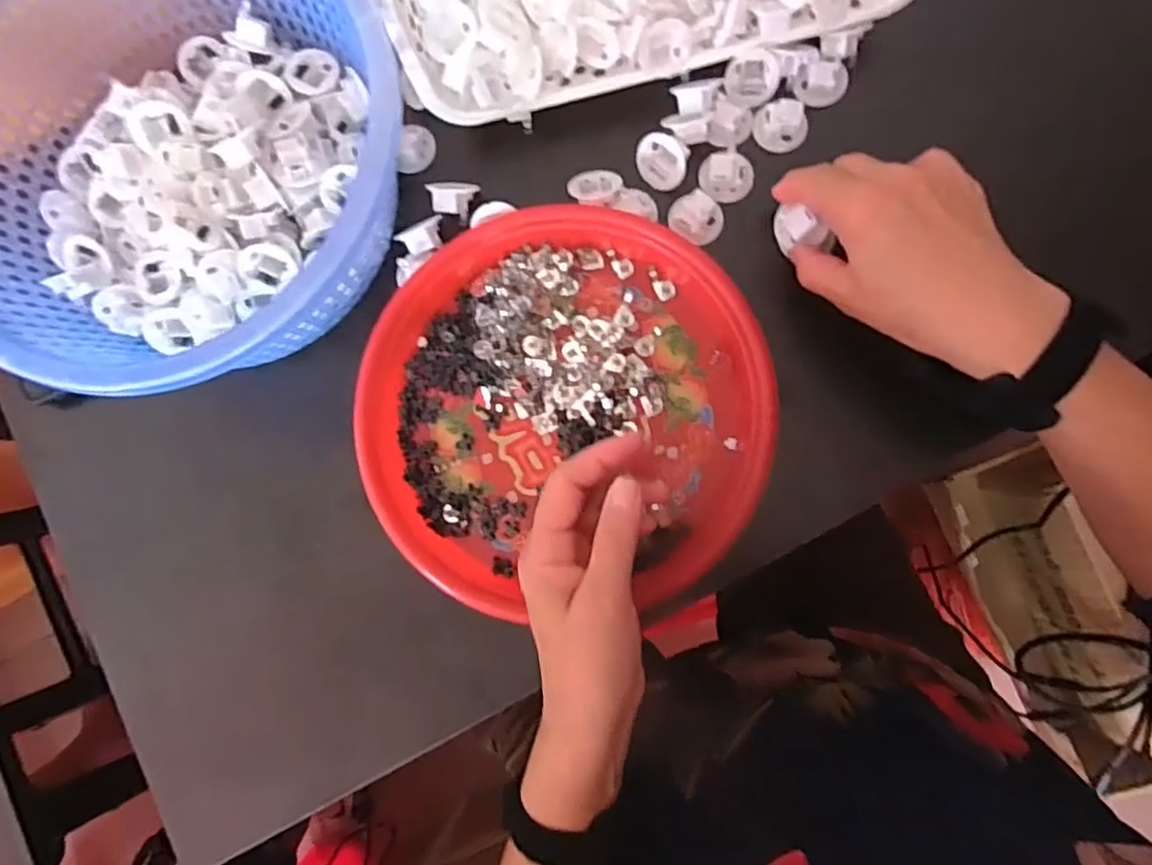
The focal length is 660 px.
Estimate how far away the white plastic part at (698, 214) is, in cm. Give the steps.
Endpoints: (674, 201), (719, 235)
Real span: about 3.5 cm
Span in the image = sqrt((719 - 674)^2 + (235 - 201)^2) = 56 px
Distance from the camera = focal length * real span / span in the image = 660 * 3.5 / 56 = 41.2 cm
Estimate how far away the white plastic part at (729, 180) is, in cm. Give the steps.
Endpoints: (698, 176), (754, 176)
Real span: about 3.5 cm
Span in the image = 754 - 698 = 56 px
Distance from the camera = focal length * real span / span in the image = 660 * 3.5 / 56 = 41.2 cm
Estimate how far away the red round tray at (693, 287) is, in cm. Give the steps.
Endpoints: (352, 412), (777, 412)
Real span: about 25.3 cm
Span in the image = 777 - 352 = 425 px
Distance from the camera = focal length * real span / span in the image = 660 * 25.3 / 425 = 39.3 cm
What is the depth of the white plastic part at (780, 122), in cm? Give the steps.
Endpoints: (752, 125), (808, 125)
Real span: about 3.6 cm
Span in the image = 808 - 752 = 56 px
Distance from the camera = focal length * real span / span in the image = 660 * 3.6 / 56 = 42.4 cm
